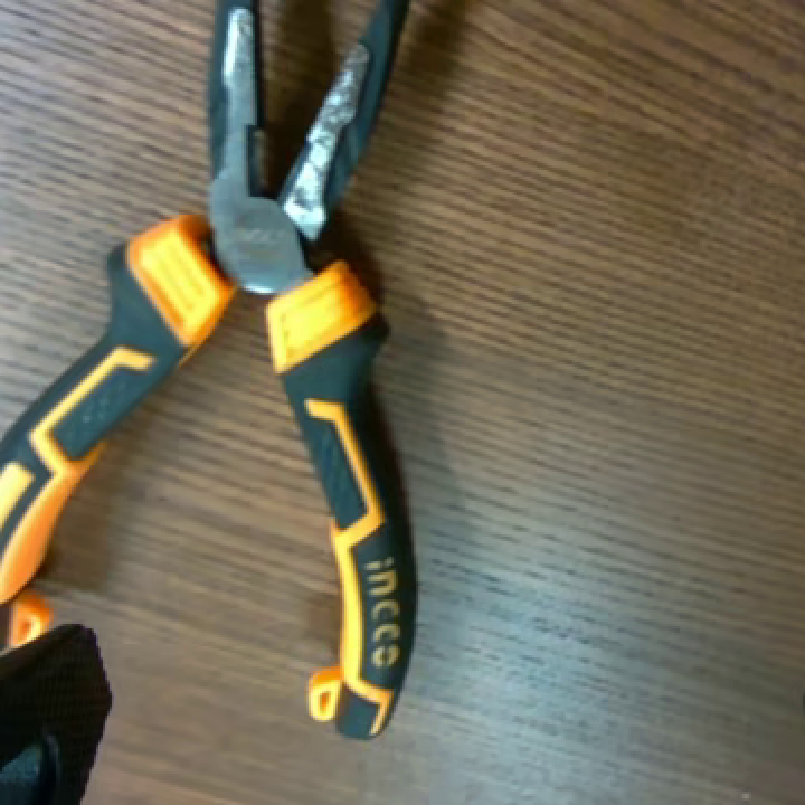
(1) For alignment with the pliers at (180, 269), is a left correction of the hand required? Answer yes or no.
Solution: yes
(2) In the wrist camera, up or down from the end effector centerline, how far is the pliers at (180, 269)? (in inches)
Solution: up by 1.6 inches
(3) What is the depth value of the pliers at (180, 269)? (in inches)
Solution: 4.8 inches
